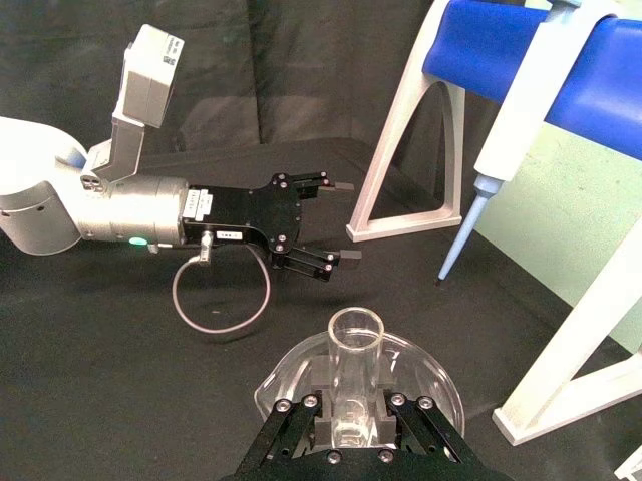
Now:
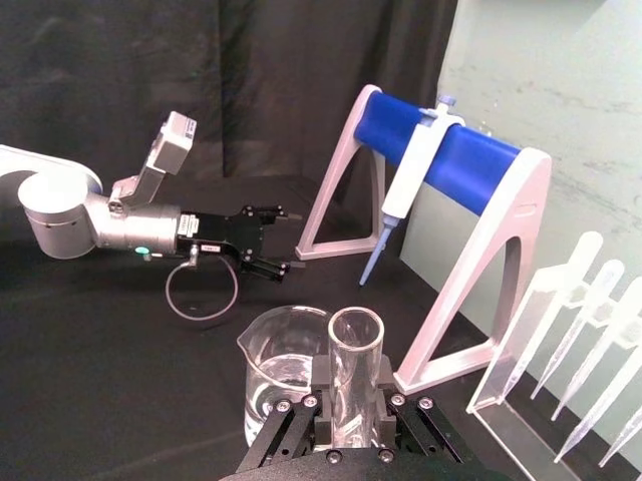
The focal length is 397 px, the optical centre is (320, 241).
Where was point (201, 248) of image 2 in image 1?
[216, 235]
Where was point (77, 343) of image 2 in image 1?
[66, 363]
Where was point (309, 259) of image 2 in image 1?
[365, 240]
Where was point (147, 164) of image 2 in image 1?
[115, 114]
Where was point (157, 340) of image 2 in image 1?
[167, 358]
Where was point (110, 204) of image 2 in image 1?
[83, 180]
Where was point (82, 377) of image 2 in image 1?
[66, 414]
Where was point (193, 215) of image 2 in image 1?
[204, 191]
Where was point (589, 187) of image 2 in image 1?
out of view
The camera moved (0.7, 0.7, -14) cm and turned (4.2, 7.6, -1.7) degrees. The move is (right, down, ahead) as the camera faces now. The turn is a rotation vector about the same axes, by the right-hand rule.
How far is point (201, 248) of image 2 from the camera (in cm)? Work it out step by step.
Same point in image 1: (216, 235)
Lens distortion: small
With the camera's turn undone = (216, 235) rotated by (-4.2, -7.6, 1.7) degrees = (157, 261)
Shift in x = 157 - 201 = -44 px
Pixels from centre = 157 - 320 = -163 px
Depth = (focal length · move right - pixels from centre · move ahead) / shift = (397 · 0.7 - (-163) · (-14)) / (-44) = (277.9 - 2282) / (-44) = -2004.1 / (-44) = 45.5 cm
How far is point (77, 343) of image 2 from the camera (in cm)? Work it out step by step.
Same point in image 1: (66, 363)
Lens distortion: small
With the camera's turn undone = (66, 363) rotated by (-4.2, -7.6, 1.7) degrees = (-29, 401)
Shift in x = -29 - 77 = -106 px
Pixels from centre = -29 - 320 = -349 px
Depth = (focal length · move right - pixels from centre · move ahead) / shift = (397 · 0.7 - (-349) · (-14)) / (-106) = (277.9 - 4886) / (-106) = -4608.1 / (-106) = 43.5 cm
